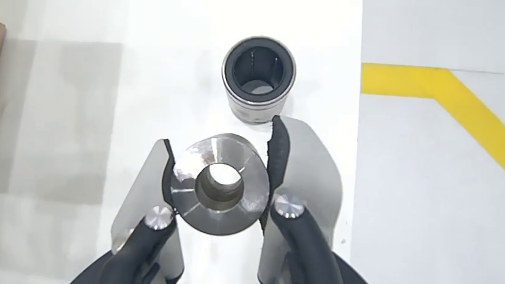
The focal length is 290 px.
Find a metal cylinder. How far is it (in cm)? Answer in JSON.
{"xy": [258, 69], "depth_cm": 24.8}
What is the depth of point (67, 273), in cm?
26.6
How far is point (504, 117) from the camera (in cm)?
82.7
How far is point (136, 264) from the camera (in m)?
0.08
